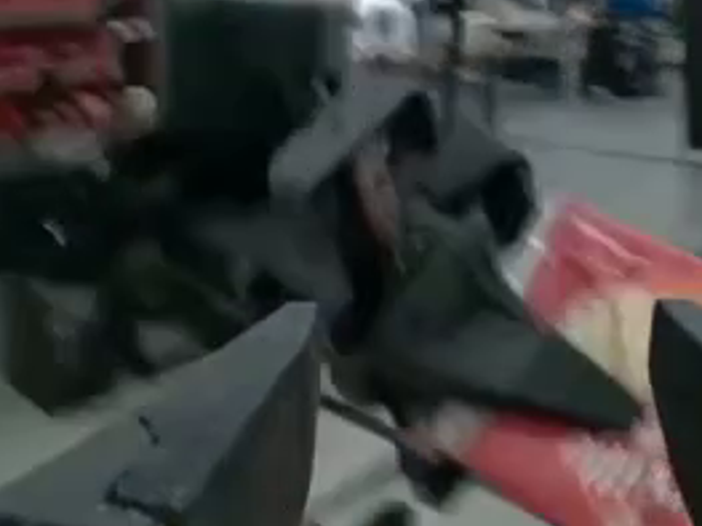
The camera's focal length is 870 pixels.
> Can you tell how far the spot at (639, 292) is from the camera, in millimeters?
Roughly 265 millimeters
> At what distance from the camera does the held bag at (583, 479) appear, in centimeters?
Roughly 24.1 centimeters
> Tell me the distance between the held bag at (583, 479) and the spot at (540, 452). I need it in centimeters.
Roughly 1.5 centimeters
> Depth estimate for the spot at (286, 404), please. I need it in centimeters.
Roughly 8.7 centimeters
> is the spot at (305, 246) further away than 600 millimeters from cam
Nope
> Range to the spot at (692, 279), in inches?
Roughly 10.2 inches
